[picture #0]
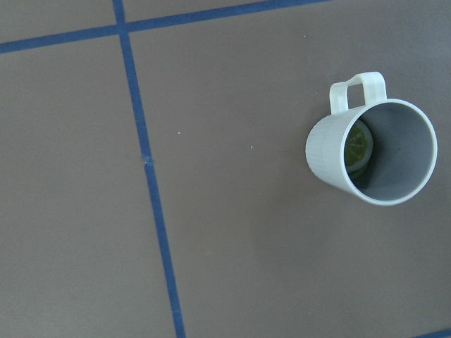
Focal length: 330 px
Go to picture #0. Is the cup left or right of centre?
right
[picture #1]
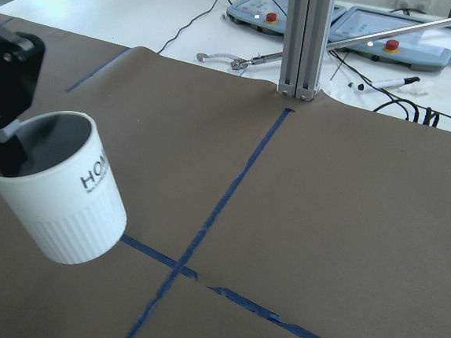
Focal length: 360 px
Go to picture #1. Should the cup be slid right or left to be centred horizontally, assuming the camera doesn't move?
right
